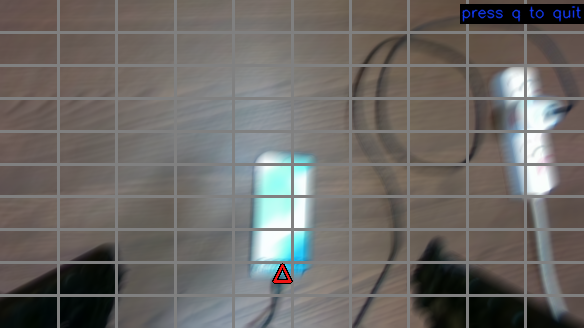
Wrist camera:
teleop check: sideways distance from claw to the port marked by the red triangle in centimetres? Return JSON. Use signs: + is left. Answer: {"left_cm": -1.0}
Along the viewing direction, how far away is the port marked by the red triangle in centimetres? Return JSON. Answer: {"value_cm": 42.2}
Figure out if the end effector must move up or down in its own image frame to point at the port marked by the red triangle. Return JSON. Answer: {"value": "down"}
